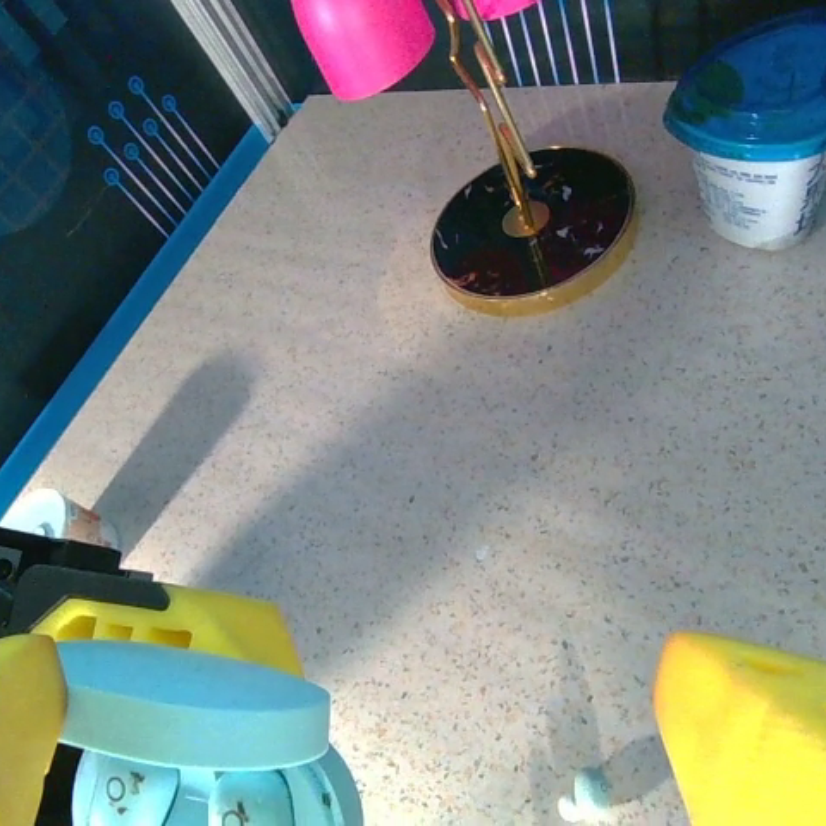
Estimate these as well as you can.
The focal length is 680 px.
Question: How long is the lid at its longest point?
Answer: 0.039 m

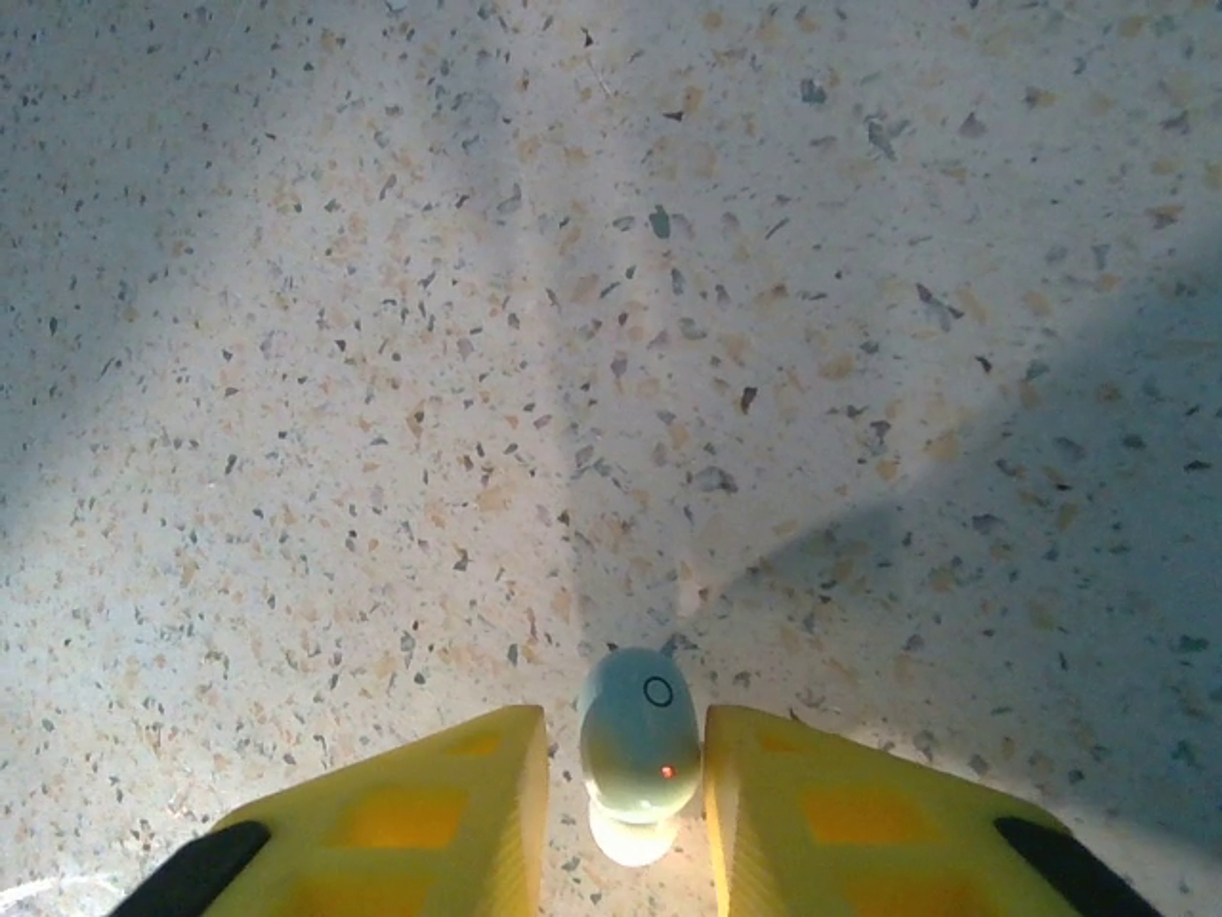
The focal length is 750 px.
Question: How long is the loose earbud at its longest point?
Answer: 0.029 m

